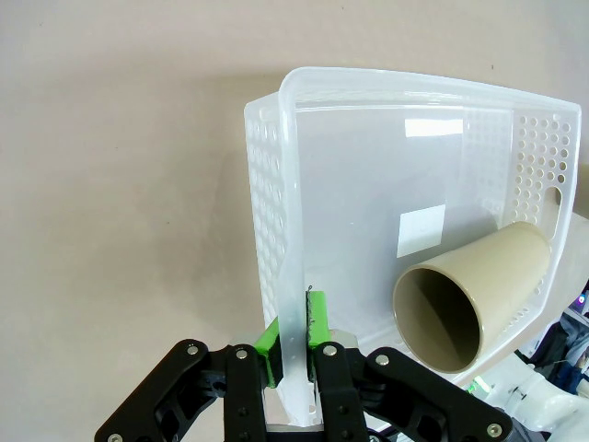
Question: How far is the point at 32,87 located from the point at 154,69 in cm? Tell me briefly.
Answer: Just about 7.4cm.

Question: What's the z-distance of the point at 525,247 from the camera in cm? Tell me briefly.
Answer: Somewhere near 23.2cm.

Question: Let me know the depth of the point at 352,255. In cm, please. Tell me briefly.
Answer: Maybe 23.4cm.

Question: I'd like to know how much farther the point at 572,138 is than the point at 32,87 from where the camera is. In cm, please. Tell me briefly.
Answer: Roughly 7.4cm farther from the camera.

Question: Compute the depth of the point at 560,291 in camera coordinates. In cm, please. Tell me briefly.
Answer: It's about 44.2cm away.

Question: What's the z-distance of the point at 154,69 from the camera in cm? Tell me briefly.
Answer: Its depth is about 15.7cm.

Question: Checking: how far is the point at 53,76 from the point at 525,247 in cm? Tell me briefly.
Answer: Around 35.4cm, point to point.

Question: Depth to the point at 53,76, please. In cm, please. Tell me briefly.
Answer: 13.6cm, roughly.

